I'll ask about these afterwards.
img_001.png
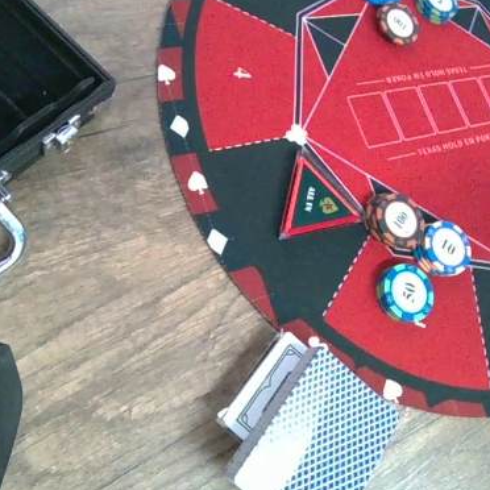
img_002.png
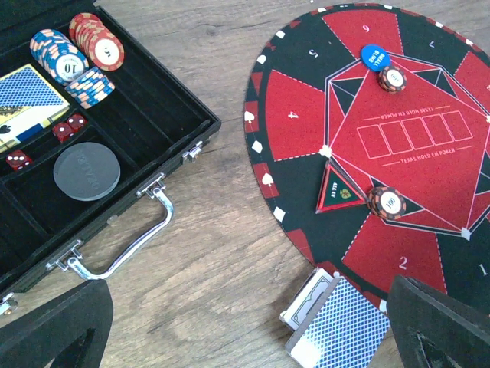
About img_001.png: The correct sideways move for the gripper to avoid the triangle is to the left.
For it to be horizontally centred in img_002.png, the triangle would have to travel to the left.
